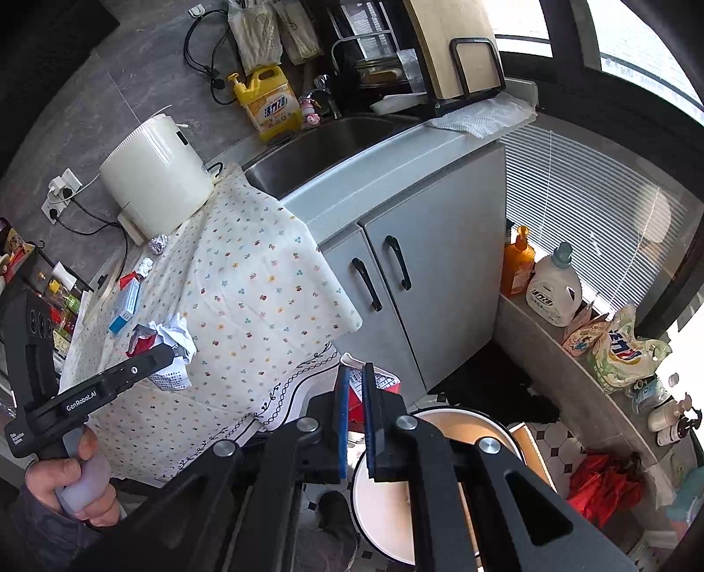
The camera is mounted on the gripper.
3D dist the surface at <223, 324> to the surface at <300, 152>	0.508 m
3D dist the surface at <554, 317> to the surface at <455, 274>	0.356 m
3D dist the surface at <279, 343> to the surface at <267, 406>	0.130 m
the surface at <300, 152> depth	0.606 m
